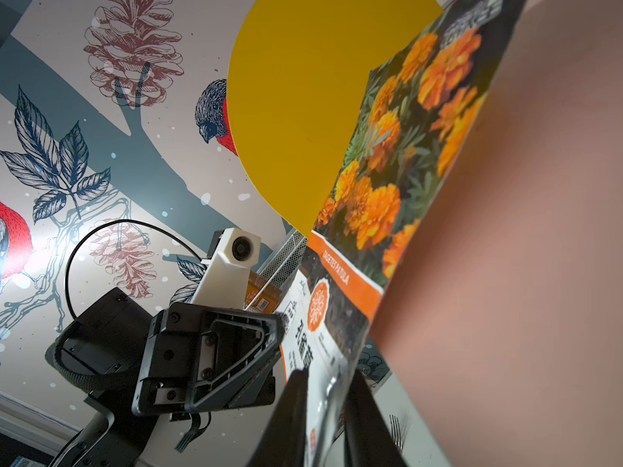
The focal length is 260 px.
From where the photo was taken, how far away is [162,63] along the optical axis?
1.612ft

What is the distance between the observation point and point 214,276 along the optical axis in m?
0.246

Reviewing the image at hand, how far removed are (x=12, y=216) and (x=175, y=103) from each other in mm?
359

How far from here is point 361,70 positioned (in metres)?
0.199

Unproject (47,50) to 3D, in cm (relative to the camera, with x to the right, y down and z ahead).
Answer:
(-45.5, -29.5, 47.1)

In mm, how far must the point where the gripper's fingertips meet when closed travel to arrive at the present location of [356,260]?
42

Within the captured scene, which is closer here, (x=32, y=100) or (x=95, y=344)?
(x=95, y=344)

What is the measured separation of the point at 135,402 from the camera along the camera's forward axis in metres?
0.182

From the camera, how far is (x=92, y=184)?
52.2cm

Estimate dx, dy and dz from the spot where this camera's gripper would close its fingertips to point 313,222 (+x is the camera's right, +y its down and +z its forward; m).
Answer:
(-0.002, -0.058, 0.117)

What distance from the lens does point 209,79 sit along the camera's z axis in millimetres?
505

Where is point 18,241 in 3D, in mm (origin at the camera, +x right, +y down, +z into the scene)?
(-554, 14, 523)

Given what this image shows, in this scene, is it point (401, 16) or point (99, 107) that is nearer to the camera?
point (401, 16)

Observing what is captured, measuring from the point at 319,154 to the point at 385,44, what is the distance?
0.308 ft

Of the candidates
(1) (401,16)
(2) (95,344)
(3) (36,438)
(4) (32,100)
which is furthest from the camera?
(3) (36,438)

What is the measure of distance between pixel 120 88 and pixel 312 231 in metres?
0.529

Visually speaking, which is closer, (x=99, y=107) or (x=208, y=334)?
(x=208, y=334)

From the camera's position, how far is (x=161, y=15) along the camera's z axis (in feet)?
1.556

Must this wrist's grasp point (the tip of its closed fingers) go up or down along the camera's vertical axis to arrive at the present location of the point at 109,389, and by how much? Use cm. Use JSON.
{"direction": "down", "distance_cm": 8.1}

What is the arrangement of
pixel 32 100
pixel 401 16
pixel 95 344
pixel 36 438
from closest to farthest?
pixel 401 16 → pixel 95 344 → pixel 32 100 → pixel 36 438

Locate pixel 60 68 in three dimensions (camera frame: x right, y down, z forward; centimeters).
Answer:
(-44.0, -27.0, 47.8)

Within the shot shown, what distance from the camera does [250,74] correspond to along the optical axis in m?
0.191

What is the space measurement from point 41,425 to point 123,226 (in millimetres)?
426

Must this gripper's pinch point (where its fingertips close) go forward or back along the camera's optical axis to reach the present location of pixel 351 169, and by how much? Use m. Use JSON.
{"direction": "forward", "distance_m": 0.063}

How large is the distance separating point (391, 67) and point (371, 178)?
8.1 cm

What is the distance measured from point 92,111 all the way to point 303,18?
50.7cm

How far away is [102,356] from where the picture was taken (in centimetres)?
23.4
